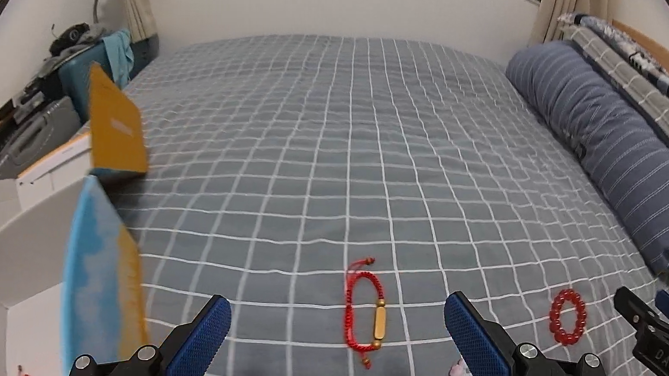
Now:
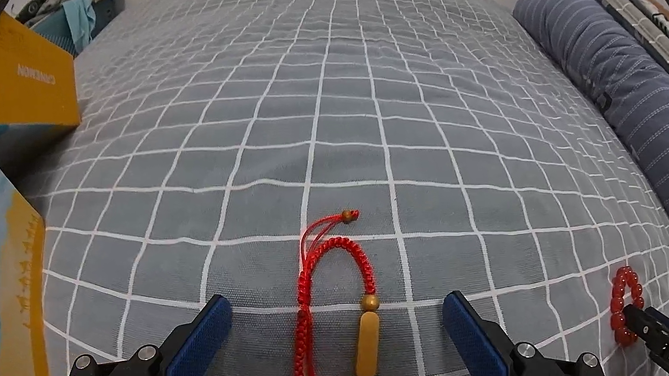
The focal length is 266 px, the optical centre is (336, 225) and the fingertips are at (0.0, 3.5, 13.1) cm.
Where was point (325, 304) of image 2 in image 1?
[359, 304]
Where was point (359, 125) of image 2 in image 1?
[375, 204]
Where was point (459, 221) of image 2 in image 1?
[432, 263]
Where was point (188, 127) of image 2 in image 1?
[260, 197]
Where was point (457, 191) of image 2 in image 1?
[432, 246]
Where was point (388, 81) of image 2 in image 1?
[394, 167]
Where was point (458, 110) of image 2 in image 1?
[441, 187]
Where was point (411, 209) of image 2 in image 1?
[405, 257]
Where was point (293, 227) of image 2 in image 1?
[340, 266]
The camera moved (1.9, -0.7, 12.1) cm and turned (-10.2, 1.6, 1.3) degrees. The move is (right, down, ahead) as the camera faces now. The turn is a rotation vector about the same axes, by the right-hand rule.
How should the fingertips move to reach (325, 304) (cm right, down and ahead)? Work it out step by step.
Same point in image 1: (359, 304)
Lens distortion: small
Corrected for the turn = (359, 304) rotated by (10.2, -1.6, -1.3) degrees = (352, 254)
Parallax in y = 254 - 304 = -50 px
Pixels from centre = 254 - 225 = 29 px
Depth = (focal length × move down - pixels from centre × move ahead) / parallax = (266 × (-0.7) - 29 × 12.1) / (-50) = (-186.2 - 350.9) / (-50) = -537.1 / (-50) = 10.7 cm
Right of the camera = (x - centre x) × depth / focal length = (325 - 336) × 10.7 / 266 = -0.4 cm
Down from the camera = (y - centre y) × depth / focal length = (304 - 225) × 10.7 / 266 = 3.2 cm
Offset = (right, down, depth) - fingertips = (-0.4, 3.2, 10.7) - (0.0, 3.5, 13.1) = (-0.4, -0.3, -2.4) cm
Would the fingertips close on that exact spot? yes
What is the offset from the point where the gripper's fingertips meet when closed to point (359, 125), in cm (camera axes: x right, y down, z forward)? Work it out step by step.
Same point in image 1: (375, 204)
Lens distortion: too large to triangulate
Estimated depth ≈ 18.9 cm
Right of the camera ≈ 1.7 cm
Down from the camera ≈ -7.5 cm
Offset = (right, down, depth) - fingertips = (1.7, -7.5, 18.9) - (0.0, 3.5, 13.1) = (1.7, -11.0, 5.8) cm
Would the fingertips close on that exact spot? no
